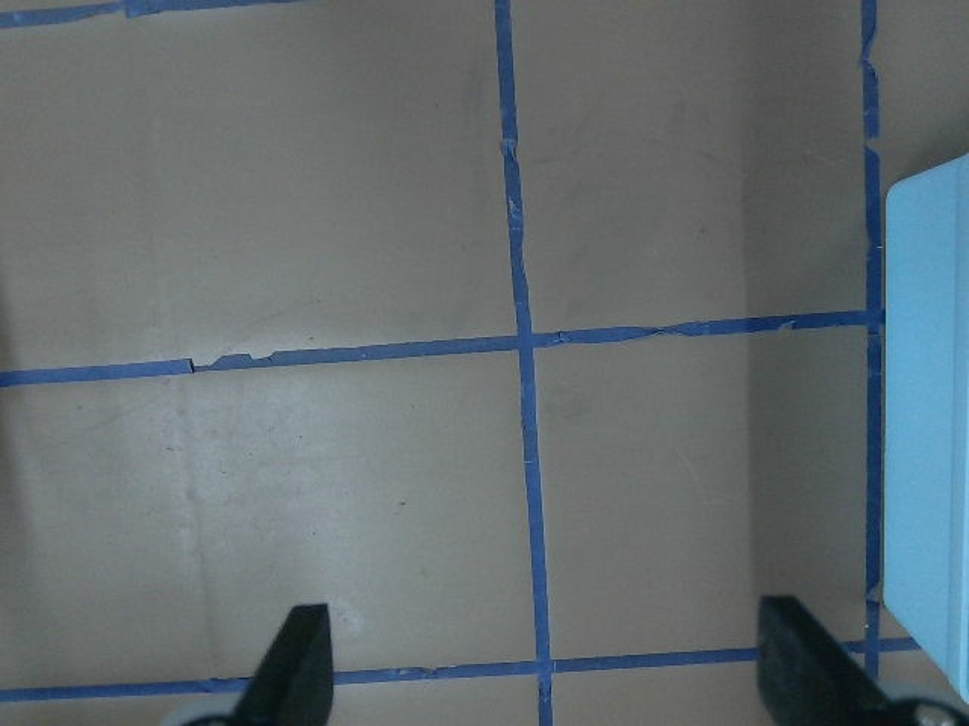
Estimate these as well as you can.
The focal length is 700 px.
For the TCP to aim directly at the light blue bin at [927, 381], the required in-plane correction is 26 centimetres to the right and 2 centimetres up.
Only counting the approach direction, the light blue bin at [927, 381] is forward of the fingertip plane by 28 centimetres.
